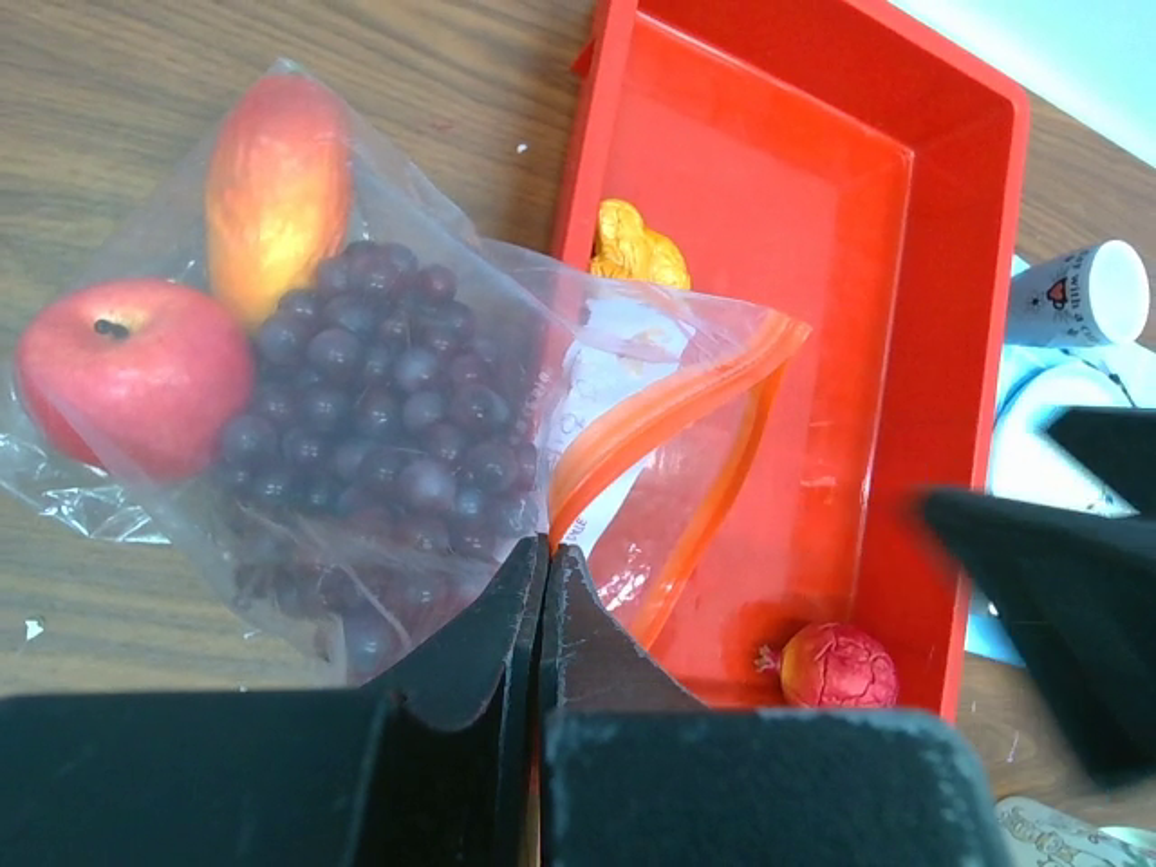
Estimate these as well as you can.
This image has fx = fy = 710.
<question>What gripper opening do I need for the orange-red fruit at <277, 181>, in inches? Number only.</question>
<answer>2.3</answer>
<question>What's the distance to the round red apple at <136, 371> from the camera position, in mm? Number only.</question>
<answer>251</answer>
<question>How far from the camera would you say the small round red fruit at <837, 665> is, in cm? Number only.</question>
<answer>40.3</answer>
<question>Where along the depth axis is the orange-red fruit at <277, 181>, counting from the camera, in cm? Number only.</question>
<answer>28.8</answer>
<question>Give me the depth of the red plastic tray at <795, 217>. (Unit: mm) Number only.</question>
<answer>459</answer>
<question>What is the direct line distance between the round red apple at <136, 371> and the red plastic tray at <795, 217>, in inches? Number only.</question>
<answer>15.1</answer>
